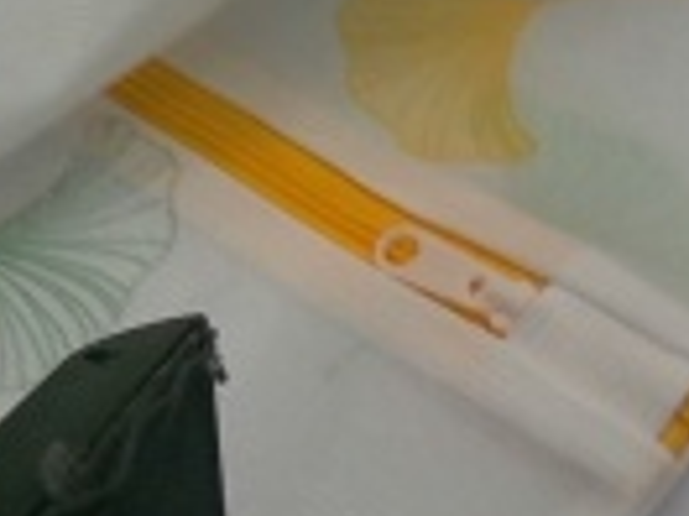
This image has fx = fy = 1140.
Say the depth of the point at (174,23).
17.0 cm

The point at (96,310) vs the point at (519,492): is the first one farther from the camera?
yes

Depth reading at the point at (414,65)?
18.8 cm

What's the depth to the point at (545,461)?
14.7 cm

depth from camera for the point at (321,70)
19.0 cm

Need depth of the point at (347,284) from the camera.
16.6 cm

